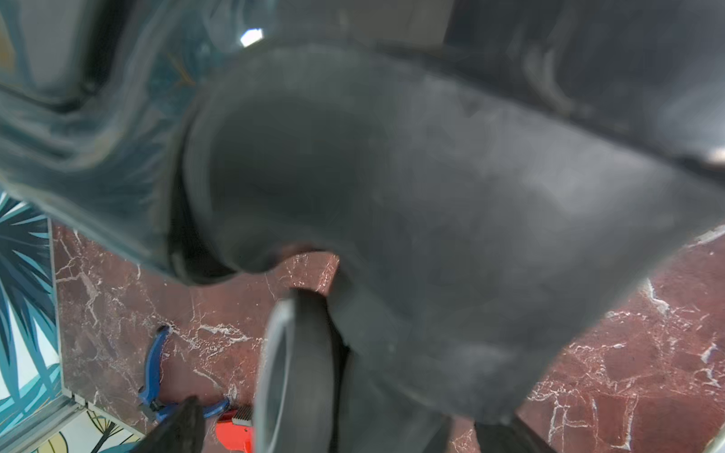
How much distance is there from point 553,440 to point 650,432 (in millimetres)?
70

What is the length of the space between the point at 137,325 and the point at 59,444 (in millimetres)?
294

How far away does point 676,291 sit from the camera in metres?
0.236

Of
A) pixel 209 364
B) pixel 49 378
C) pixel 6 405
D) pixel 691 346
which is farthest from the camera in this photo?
pixel 49 378

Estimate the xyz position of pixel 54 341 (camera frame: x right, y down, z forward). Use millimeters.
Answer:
(-490, 171, 437)

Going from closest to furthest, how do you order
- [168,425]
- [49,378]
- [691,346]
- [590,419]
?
[168,425] → [691,346] → [590,419] → [49,378]

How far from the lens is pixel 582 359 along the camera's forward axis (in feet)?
0.856

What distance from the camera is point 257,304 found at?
0.320 metres

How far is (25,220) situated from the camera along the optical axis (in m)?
0.366

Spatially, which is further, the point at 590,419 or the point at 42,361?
the point at 42,361

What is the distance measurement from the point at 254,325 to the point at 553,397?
29.3 centimetres

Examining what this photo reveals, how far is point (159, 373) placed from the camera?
1.232ft

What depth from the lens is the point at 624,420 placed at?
0.868ft

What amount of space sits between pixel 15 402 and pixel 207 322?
37.2 centimetres

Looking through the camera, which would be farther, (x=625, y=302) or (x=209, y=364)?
(x=209, y=364)

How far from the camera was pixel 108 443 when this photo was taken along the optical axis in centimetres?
46.1

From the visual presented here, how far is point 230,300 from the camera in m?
0.327

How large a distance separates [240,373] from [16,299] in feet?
1.120

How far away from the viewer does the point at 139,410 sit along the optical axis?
38.7cm

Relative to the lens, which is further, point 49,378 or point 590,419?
point 49,378

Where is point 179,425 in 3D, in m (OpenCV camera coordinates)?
(-0.049, 0.049, 0.075)

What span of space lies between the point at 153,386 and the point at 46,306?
0.728 ft

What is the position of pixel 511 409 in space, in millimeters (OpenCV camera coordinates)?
(26, 30, 54)
